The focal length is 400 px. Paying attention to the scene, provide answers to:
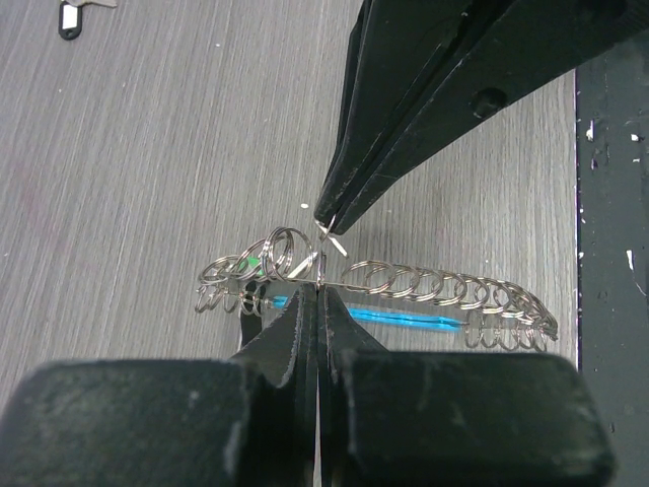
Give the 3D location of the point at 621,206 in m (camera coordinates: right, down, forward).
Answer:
(0.201, -0.027, 0.267)

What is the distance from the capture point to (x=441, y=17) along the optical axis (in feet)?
0.287

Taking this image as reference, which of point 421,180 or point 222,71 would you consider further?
point 222,71

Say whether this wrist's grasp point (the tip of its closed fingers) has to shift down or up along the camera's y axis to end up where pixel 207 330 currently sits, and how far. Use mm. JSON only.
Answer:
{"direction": "down", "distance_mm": 43}

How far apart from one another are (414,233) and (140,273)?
208 millimetres

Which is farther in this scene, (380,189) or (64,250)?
(64,250)

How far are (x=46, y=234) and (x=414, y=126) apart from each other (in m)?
0.333

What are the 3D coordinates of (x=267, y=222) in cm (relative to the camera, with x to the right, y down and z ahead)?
(-4.4, -1.7, 29.9)

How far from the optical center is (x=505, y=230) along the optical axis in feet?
0.899

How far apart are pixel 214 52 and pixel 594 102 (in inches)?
12.06

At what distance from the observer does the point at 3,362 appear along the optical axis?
0.302 meters

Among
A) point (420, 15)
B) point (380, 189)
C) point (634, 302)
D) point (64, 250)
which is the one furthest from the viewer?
point (64, 250)

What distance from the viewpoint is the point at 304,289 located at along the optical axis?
5.28 inches

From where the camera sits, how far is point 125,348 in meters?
0.291

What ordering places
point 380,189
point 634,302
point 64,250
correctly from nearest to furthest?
point 380,189 → point 634,302 → point 64,250

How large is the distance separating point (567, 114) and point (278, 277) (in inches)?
10.21

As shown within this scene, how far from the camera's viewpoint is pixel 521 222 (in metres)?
0.274

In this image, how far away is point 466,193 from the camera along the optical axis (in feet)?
0.932

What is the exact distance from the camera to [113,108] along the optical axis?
1.137ft

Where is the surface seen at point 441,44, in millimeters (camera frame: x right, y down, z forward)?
(28, -48, 94)

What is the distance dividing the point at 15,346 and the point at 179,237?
15.2 cm

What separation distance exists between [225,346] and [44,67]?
1.046 ft

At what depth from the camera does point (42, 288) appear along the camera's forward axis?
1.028ft

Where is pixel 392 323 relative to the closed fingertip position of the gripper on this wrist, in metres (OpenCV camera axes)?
(0.049, 0.034, 0.118)

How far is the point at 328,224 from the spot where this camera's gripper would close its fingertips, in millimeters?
28

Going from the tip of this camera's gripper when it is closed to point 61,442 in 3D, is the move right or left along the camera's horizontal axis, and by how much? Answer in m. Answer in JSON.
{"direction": "left", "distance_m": 0.016}
